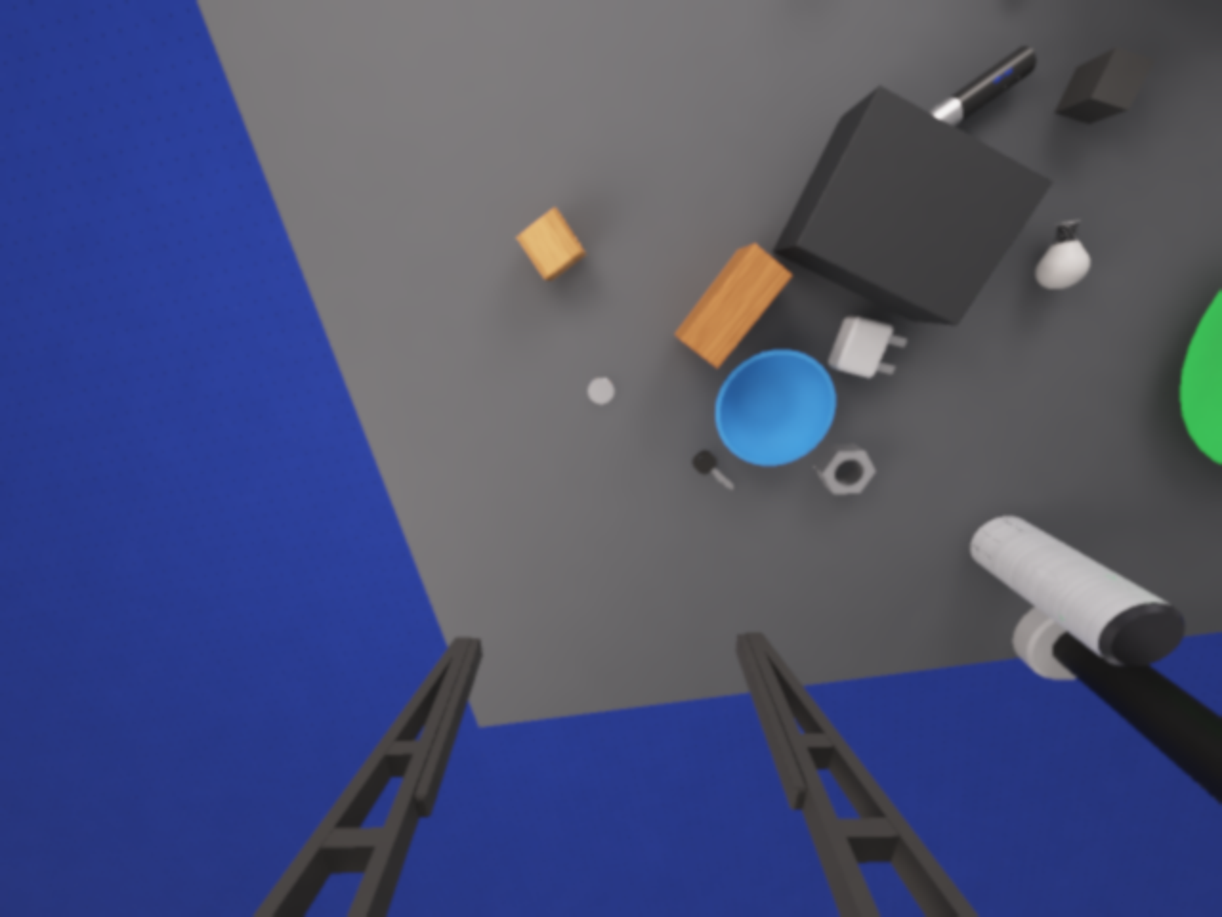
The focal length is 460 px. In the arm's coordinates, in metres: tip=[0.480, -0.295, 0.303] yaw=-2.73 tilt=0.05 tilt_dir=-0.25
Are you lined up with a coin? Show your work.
Coin: pixel (600, 390)
Spot straight below the gripper: (619, 395)
Gap right in the picture ≈ -0.016 m
Gap up in the picture ≈ 0.005 m
Picture right, in the arm's axes = (cos(yaw), sin(yaw)) = (cos(-2.73), sin(-2.73)) = (-0.916, -0.400)
Picture up, in the arm's axes = (-sin(yaw), cos(yaw)) = (0.400, -0.916)
Move = gap right · picture right + gap up · picture up = -0.016 · (-0.916, -0.400) + 0.005 · (0.400, -0.916) = (0.017, 0.002) m
Target = tip + move = (0.480, -0.295) + (0.017, 0.002) = (0.497, -0.293) m
Length of the move = √(0.017² + 0.002²) = 0.017 m
Lined up (within 0.02 m)? 0.017 < 0.02, so yes
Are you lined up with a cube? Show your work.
Cube: pixel (550, 245)
Spot straight below the gripper: (619, 395)
Gap right in the picture ≈ -0.048 m
Gap up in the picture ≈ 0.116 m
Picture right, in the arm's axes = (cos(yaw), sin(yaw)) = (cos(-2.73), sin(-2.73)) = (-0.916, -0.400)
Picture up, in the arm's axes = (-sin(yaw), cos(yaw)) = (0.400, -0.916)
Move = gap right · picture right + gap up · picture up = -0.048 · (-0.916, -0.400) + 0.116 · (0.400, -0.916) = (0.090, -0.087) m
Target = tip + move = (0.480, -0.295) + (0.090, -0.087) = (0.570, -0.382) m
Length of the move = √(0.090² + (-0.087)²) = 0.125 m
Lined up (within 0.02 m)? 0.125 ≥ 0.02, so no
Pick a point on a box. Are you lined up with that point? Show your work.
Box: pixel (909, 211)
Spot straight below the gripper: (619, 395)
Gap right in the picture ≈ 0.188 m
Gap up in the picture ≈ 0.132 m
Picture right, in the arm's axes = (cos(yaw), sin(yaw)) = (cos(-2.73), sin(-2.73)) = (-0.916, -0.400)
Picture up, in the arm's axes = (-sin(yaw), cos(yaw)) = (0.400, -0.916)
Move = gap right · picture right + gap up · picture up = 0.188 · (-0.916, -0.400) + 0.132 · (0.400, -0.916) = (-0.119, -0.196) m
Target = tip + move = (0.480, -0.295) + (-0.119, -0.196) = (0.361, -0.491) m
Length of the move = √((-0.119)² + (-0.196)²) = 0.229 m
Lined up (within 0.02 m)? 0.229 ≥ 0.02, so no
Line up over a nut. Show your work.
Nut: pixel (852, 476)
Spot straight below the gripper: (619, 395)
Gap right in the picture ≈ 0.206 m
Gap up in the picture ≈ -0.071 m
Picture right, in the arm's axes = (cos(yaw), sin(yaw)) = (cos(-2.73), sin(-2.73)) = (-0.916, -0.400)
Picture up, in the arm's axes = (-sin(yaw), cos(yaw)) = (0.400, -0.916)
Move = gap right · picture right + gap up · picture up = 0.206 · (-0.916, -0.400) + (-0.071) · (0.400, -0.916) = (-0.217, -0.017) m
Target = tip + move = (0.480, -0.295) + (-0.217, -0.017) = (0.263, -0.312) m
Length of the move = √((-0.217)² + (-0.017)²) = 0.218 m
Lined up before moving (within 0.02 m)? 0.218 ≥ 0.02, so no
